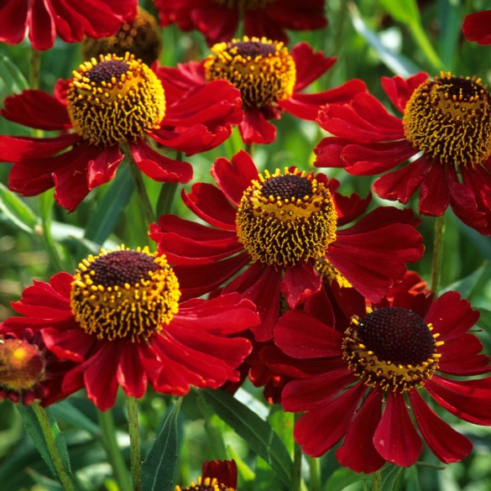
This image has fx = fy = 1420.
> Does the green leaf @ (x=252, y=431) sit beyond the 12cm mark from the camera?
yes
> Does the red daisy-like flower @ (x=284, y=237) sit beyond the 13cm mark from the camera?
yes
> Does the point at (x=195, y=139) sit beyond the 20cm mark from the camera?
yes
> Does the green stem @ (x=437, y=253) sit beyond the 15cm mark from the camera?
yes
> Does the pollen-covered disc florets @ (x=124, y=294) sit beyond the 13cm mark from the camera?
yes
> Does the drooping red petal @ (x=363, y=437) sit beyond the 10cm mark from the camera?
yes
